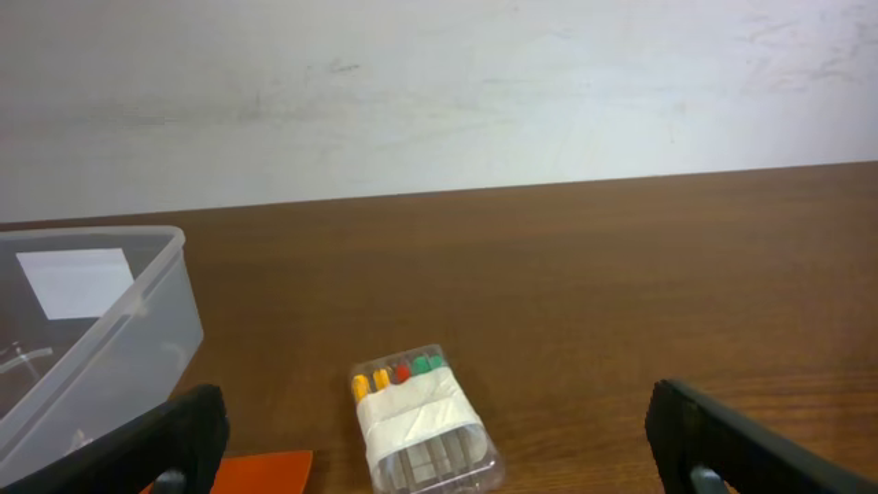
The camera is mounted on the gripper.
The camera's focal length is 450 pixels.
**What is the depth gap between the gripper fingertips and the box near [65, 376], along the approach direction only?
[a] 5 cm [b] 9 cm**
[b]

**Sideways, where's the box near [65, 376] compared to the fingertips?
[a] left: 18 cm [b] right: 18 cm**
[a]

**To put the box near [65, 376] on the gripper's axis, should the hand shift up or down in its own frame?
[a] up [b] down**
[b]

